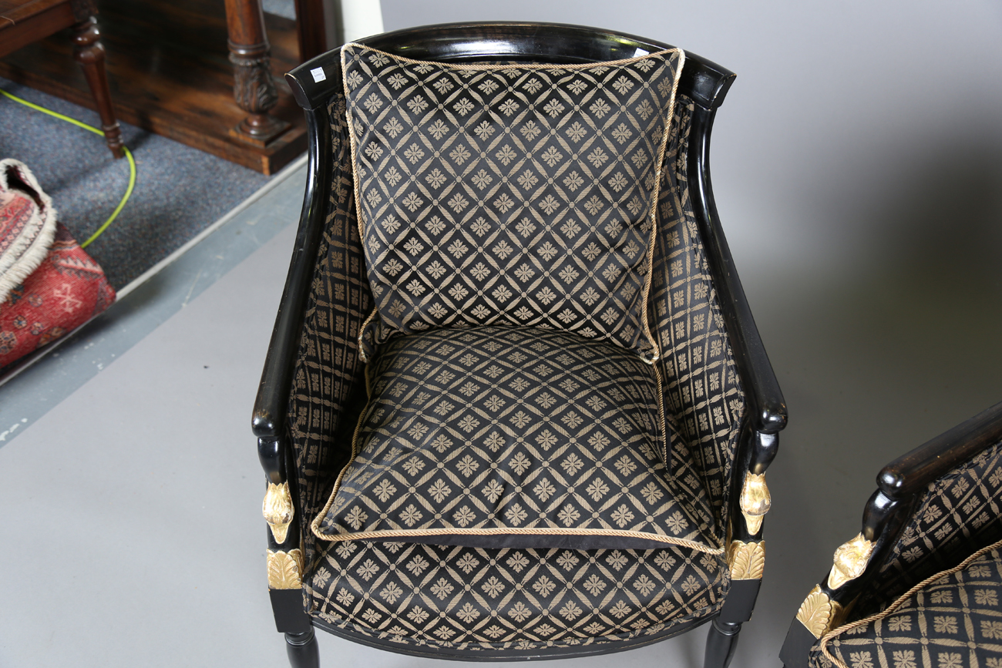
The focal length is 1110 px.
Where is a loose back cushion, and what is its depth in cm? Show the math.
Position in the image: (510, 191)
Opposite edges: (354, 164), (651, 213)
Span in the image = √((651 − 354)² + (213 − 164)²) = 301 px
Actual span ≈ 44.4 cm
Depth = focal length × actual span / span in the image = 1110 × 44.4 / 301 = 163.7 cm
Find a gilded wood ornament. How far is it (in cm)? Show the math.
Position in the image: (277, 510)
Opposite edges: (277, 485), (280, 544)
Span in the image = √((280 − 277)² + (544 − 485)²) = 59 px
Actual span ≈ 7.5 cm
Depth = focal length × actual span / span in the image = 1110 × 7.5 / 59 = 141.1 cm
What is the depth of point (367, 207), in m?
1.66
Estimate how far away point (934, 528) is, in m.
1.41
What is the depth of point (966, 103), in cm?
216.7
